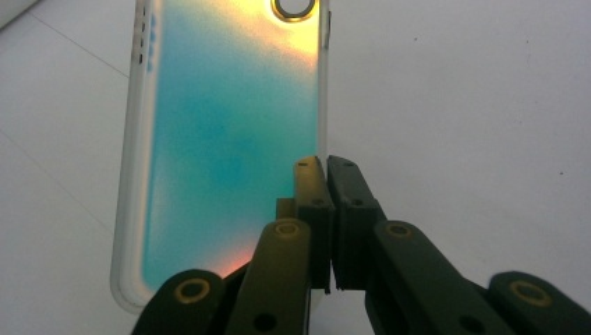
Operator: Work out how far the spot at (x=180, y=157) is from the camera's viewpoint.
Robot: 13.3cm
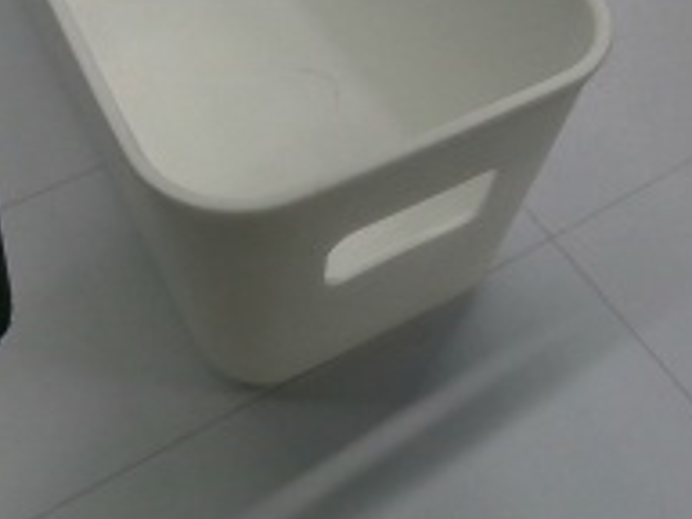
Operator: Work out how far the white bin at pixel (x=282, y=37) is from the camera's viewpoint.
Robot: 27.6cm
